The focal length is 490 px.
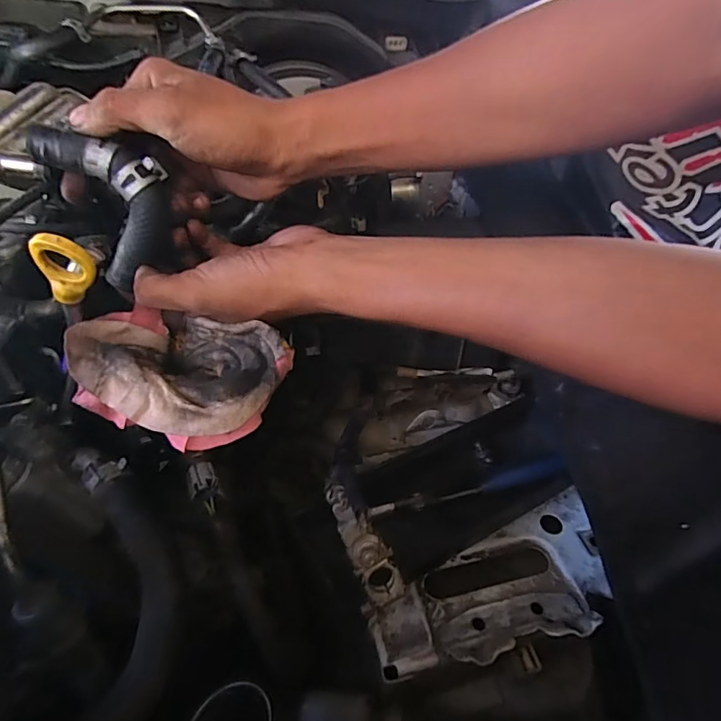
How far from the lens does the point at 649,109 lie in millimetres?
283

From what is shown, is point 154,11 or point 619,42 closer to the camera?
point 619,42

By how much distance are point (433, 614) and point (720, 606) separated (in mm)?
213

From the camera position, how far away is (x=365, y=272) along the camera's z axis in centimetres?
29.8

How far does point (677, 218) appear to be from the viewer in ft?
1.298

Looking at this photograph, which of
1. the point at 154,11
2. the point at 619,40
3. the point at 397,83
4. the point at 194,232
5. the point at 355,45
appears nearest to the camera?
the point at 619,40

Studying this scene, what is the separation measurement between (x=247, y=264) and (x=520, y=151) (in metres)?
0.184

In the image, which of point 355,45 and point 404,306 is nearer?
point 404,306

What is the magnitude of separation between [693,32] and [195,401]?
12.94 inches

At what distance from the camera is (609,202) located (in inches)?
15.99

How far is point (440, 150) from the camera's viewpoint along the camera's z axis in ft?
1.040

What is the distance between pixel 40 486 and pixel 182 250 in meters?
0.182

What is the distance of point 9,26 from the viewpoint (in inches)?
22.19

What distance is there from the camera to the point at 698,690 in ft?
0.609

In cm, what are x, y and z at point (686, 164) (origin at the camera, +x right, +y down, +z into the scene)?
(27.1, -16.2, 40.8)

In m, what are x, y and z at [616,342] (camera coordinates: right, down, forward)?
(0.129, -0.009, 0.245)

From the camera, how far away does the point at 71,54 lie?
0.592 meters

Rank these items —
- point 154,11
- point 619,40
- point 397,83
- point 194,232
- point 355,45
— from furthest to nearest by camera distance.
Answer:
point 355,45, point 154,11, point 194,232, point 397,83, point 619,40

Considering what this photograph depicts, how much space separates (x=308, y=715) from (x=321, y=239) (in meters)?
0.324

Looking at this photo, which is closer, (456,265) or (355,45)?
(456,265)

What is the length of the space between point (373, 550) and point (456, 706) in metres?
0.162

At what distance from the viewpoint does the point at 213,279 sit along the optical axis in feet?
0.979

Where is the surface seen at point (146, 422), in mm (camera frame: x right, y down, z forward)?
(-117, 34, 266)
